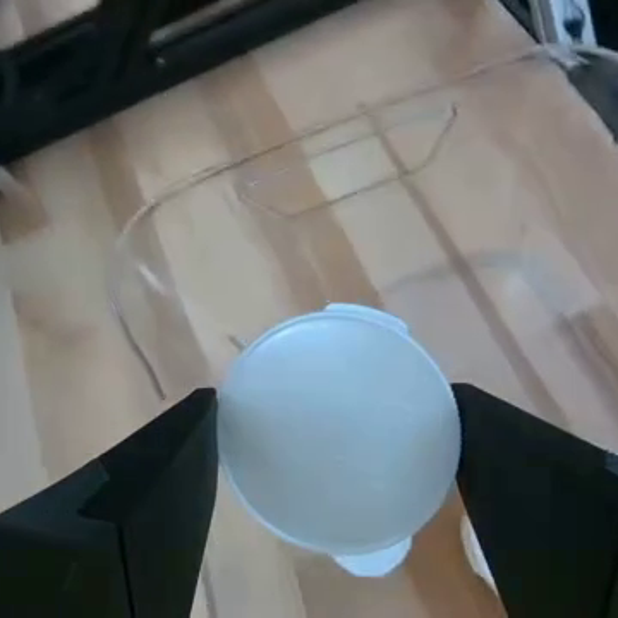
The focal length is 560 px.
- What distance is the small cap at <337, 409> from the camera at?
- About 10 centimetres.
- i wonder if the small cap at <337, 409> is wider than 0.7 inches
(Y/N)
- Y
